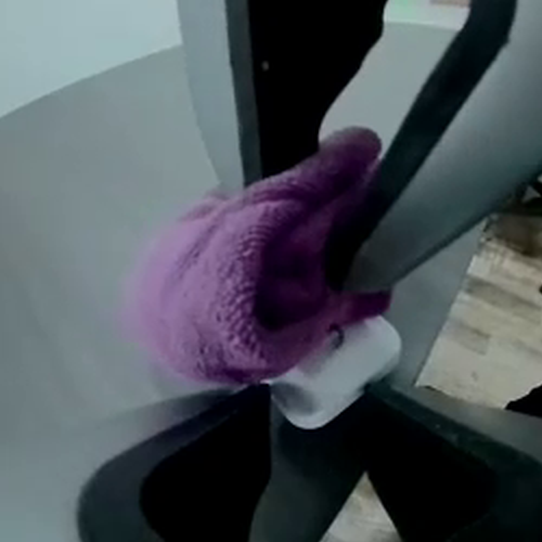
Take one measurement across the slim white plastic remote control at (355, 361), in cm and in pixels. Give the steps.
True span ≈ 4.3 cm
Endpoints: (282, 414), (397, 332)
Span in pixels = sqrt((397 - 282)^2 + (414 - 332)^2) = 141 px
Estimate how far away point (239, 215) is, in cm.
8.4
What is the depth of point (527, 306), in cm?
95.3
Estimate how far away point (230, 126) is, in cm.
9.5
